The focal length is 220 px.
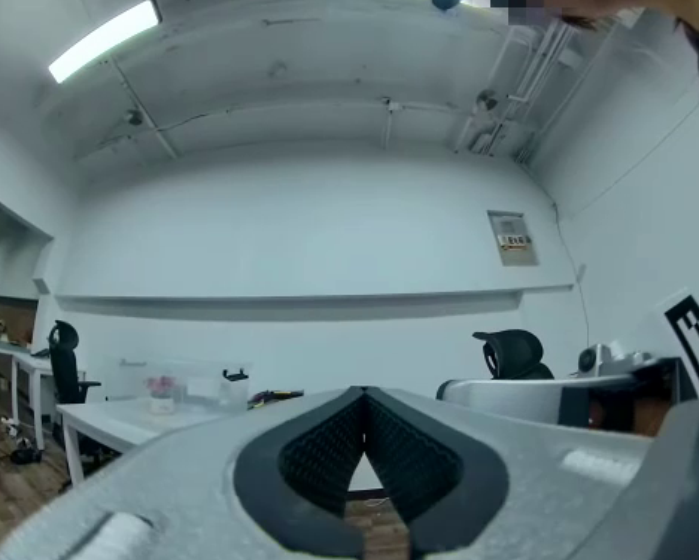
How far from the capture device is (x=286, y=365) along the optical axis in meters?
1.539

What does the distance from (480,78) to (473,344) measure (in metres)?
2.428

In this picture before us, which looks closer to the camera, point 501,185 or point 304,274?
point 304,274

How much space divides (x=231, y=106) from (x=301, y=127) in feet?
2.252

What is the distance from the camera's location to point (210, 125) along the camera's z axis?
5.971 ft

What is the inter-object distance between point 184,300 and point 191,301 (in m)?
0.063

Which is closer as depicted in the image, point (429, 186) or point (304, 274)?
point (304, 274)

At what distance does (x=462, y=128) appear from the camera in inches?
70.66

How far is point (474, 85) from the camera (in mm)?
1547

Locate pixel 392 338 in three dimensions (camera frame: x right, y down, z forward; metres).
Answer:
(0.309, 0.430, 1.586)

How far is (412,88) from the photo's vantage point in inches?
66.67

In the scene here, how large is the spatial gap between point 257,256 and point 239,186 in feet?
2.557

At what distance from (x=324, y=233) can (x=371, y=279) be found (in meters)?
0.517

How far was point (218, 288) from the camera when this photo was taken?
5.162 feet

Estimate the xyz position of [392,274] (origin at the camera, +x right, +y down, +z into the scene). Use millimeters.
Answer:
(308, -38, 1588)

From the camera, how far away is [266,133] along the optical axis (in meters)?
1.986

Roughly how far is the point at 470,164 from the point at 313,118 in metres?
1.635

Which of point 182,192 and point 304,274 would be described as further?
point 182,192

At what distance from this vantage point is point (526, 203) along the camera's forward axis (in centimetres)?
183.8

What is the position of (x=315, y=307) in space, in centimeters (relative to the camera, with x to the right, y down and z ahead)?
(-25.7, 20.6, 167.3)

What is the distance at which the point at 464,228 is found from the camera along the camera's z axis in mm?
1725
